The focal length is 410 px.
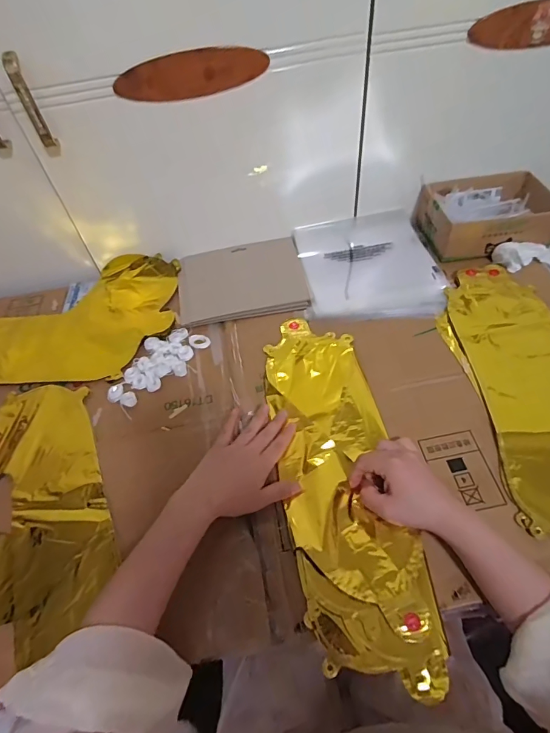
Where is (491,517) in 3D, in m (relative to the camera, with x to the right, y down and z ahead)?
(0.232, 0.162, 0.443)

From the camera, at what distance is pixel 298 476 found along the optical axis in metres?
0.48

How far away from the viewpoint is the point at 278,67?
575 millimetres

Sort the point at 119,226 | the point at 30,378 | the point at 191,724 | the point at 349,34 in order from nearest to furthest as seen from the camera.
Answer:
the point at 349,34 < the point at 30,378 < the point at 119,226 < the point at 191,724

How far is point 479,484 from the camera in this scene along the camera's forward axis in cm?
46.5

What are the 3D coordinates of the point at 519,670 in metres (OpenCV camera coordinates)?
(0.210, 0.262, 0.356)

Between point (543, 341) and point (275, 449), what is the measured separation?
40.3 cm

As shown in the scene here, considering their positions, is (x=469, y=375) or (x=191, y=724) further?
(x=191, y=724)

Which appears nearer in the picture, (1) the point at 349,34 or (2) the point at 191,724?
(1) the point at 349,34

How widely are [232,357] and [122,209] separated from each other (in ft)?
0.98

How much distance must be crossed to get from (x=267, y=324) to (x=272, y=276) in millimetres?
106

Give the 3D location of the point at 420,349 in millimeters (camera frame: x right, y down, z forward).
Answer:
(224, -26, 634)

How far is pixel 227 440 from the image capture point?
0.49m

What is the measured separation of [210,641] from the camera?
38.9 centimetres

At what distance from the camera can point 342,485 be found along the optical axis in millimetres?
467

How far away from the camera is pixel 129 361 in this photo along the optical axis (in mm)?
597

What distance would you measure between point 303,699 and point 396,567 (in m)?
0.18

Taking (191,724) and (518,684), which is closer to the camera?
(518,684)

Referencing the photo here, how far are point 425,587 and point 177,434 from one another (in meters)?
0.33

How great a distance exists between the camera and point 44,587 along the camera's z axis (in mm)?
429

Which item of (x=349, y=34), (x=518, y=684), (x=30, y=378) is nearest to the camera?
(x=518, y=684)

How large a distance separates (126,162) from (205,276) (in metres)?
0.20

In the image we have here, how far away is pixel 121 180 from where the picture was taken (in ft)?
2.05
